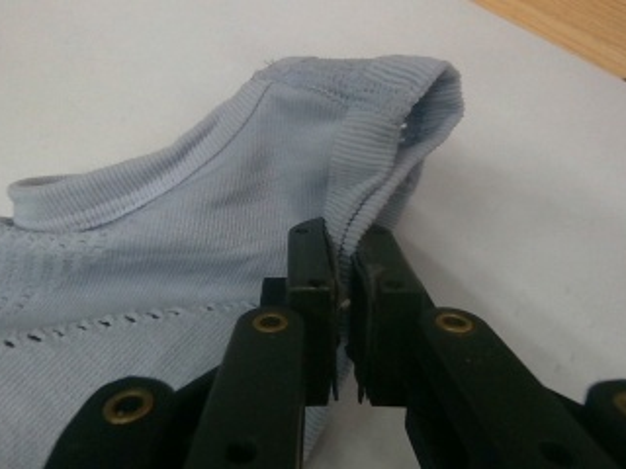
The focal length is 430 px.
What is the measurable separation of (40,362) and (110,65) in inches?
4.99

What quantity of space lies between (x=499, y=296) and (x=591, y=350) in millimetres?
29

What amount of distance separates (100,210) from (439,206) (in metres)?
0.107

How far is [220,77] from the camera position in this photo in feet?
0.552

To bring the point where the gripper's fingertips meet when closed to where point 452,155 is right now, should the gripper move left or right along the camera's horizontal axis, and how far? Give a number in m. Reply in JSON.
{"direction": "right", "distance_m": 0.045}

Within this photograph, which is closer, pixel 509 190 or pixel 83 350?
pixel 83 350

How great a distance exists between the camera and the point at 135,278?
114 millimetres

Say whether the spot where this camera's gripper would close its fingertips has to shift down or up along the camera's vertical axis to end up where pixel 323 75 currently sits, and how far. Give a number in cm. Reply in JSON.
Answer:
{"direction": "up", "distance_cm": 4.4}

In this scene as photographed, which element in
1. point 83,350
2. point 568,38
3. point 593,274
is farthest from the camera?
point 568,38

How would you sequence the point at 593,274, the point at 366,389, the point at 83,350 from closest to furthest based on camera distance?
1. the point at 366,389
2. the point at 83,350
3. the point at 593,274

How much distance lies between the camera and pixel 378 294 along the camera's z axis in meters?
0.076

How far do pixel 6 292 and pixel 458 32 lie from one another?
0.184 m

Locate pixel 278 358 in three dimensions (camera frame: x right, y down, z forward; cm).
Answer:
(-0.5, 1.8, 6.3)

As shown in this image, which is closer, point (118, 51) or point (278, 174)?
point (278, 174)

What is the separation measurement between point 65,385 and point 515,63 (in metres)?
0.185

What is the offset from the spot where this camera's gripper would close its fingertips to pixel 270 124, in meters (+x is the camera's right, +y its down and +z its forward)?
(-0.015, -0.036, 0.003)

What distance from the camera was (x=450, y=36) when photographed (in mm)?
175

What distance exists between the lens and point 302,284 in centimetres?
7.7

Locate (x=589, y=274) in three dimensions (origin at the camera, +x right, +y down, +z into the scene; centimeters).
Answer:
(8.7, 1.3, 13.7)

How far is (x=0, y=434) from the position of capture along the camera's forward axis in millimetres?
90

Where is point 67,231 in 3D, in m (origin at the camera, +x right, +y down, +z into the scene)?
(-0.070, -0.001, 0.117)

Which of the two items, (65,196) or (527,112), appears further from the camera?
(527,112)

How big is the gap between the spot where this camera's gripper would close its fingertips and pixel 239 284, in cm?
2.5

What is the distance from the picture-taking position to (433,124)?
0.326ft

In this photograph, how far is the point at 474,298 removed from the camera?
5.26 inches

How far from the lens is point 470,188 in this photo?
0.148 meters
